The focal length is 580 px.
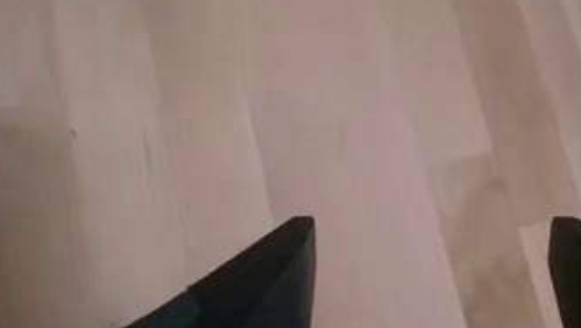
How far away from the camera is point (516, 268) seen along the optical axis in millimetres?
329

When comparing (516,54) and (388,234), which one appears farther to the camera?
(516,54)

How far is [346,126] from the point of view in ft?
1.114

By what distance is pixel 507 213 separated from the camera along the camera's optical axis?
336 mm

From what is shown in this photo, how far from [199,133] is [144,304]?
0.309ft

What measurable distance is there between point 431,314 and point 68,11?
26.5cm

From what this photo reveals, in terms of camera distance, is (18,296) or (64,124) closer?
(18,296)

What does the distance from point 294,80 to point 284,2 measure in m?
0.051

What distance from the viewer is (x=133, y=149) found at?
32.5 cm

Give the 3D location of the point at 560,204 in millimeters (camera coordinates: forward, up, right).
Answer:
(341, -26, 169)

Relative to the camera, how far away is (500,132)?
34.8 centimetres

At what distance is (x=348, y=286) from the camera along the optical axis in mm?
319

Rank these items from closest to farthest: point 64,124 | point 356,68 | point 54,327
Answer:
point 54,327, point 64,124, point 356,68

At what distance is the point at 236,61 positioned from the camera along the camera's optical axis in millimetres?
343

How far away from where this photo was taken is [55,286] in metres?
0.306

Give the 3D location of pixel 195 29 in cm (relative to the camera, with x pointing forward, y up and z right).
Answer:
(34.5, 7.8, -5.4)

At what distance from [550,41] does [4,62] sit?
32.8 centimetres

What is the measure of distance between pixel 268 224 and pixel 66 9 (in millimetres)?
164

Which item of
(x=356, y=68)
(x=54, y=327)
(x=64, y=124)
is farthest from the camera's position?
(x=356, y=68)

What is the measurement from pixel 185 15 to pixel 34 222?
138 millimetres

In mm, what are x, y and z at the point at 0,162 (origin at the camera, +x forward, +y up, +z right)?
(318, 1, -146)

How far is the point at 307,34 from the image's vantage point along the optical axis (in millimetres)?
350

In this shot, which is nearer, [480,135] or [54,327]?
[54,327]
